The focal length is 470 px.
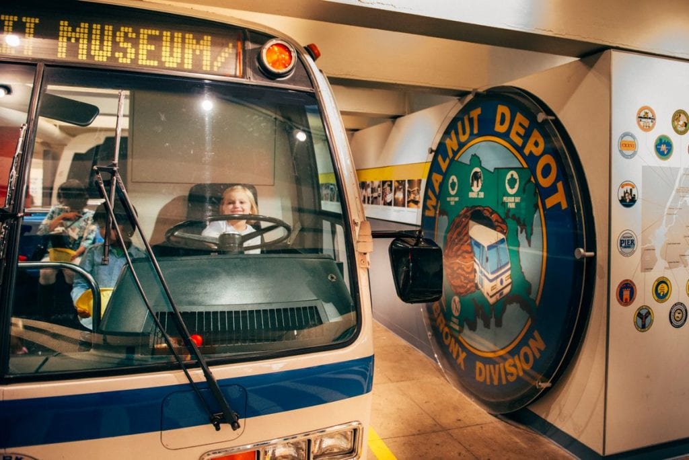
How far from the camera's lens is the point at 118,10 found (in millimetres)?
1690

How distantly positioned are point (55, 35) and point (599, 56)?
10.3 ft

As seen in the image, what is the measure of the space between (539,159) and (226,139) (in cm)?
254

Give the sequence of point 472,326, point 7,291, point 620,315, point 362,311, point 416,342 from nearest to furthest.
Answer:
point 7,291 → point 362,311 → point 620,315 → point 472,326 → point 416,342

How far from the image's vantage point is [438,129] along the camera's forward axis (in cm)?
503

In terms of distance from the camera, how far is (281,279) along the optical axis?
1.76 m

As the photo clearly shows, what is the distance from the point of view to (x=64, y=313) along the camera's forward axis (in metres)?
1.48

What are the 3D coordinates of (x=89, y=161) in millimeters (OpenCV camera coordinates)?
(-976, -261, 1786)

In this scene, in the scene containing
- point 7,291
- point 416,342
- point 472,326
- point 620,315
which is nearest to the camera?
point 7,291

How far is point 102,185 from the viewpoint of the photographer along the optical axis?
148 centimetres

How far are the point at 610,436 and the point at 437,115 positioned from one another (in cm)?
351

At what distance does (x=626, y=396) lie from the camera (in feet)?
10.4

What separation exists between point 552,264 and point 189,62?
2.85 meters

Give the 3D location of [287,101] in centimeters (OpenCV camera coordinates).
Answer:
(-23, -53, 193)

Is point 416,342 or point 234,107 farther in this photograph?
point 416,342

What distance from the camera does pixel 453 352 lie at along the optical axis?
4555 millimetres

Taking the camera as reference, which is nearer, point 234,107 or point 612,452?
point 234,107

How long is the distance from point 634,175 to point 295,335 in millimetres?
2700

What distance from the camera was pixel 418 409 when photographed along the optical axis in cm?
418

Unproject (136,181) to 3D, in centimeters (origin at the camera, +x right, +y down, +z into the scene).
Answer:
(-78, -18, 174)

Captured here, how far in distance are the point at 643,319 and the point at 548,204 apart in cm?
100

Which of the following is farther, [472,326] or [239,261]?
[472,326]

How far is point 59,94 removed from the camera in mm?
1664
